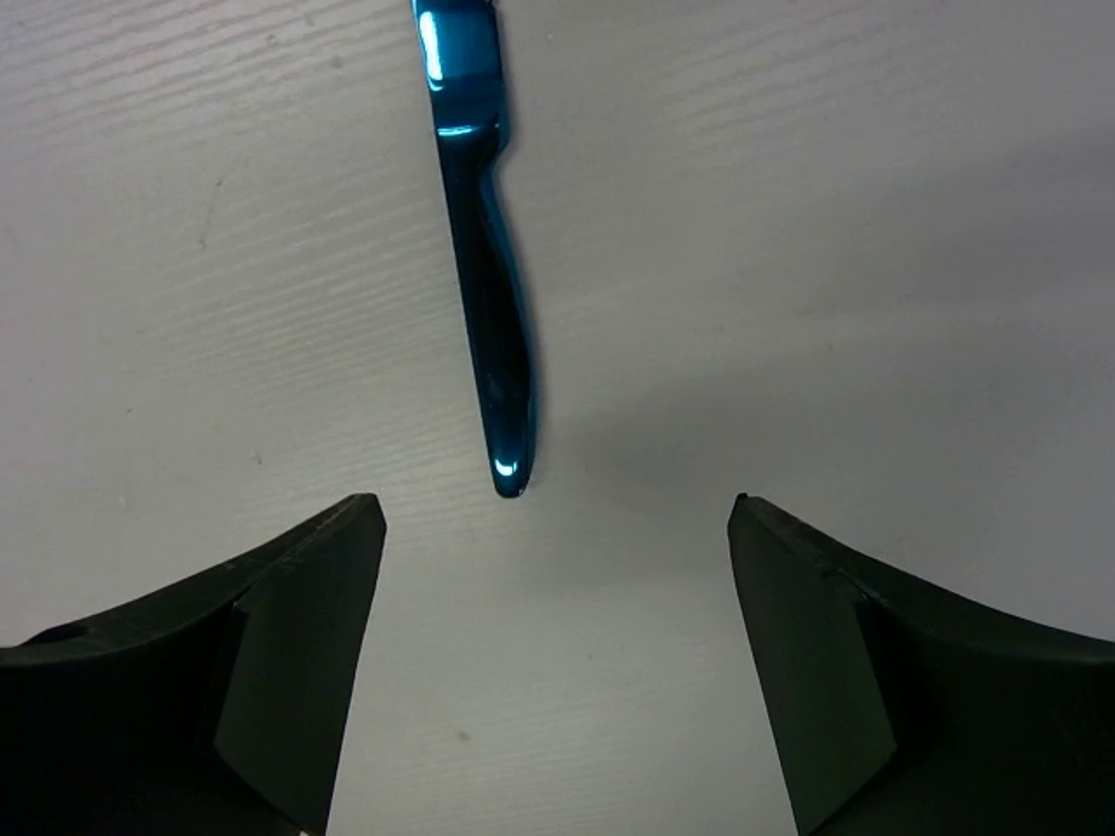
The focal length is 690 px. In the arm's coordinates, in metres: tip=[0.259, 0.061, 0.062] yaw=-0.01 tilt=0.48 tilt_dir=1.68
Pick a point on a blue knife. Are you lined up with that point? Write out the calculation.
Blue knife: pixel (459, 30)
Spot straight below the gripper: (567, 410)
Error right in the picture ~ -0.025 m
Error up in the picture ~ 0.101 m
Picture right, in the arm's axes = (cos(yaw), sin(yaw)) = (cos(-0.01), sin(-0.01)) = (1.000, -0.010)
Picture up, in the arm's axes = (-sin(yaw), cos(yaw)) = (0.010, 1.000)
Move = error right * picture right + error up * picture up = -0.025 * (1.000, -0.010) + 0.101 * (0.010, 1.000) = (-0.024, 0.101) m
Goal = tip + move = (0.259, 0.061) + (-0.024, 0.101) = (0.235, 0.162) m
Distance to move = sqrt((-0.024)**2 + 0.101**2) = 0.104 m
Lined up (within 0.02 m)? 0.104 >= 0.02, so no
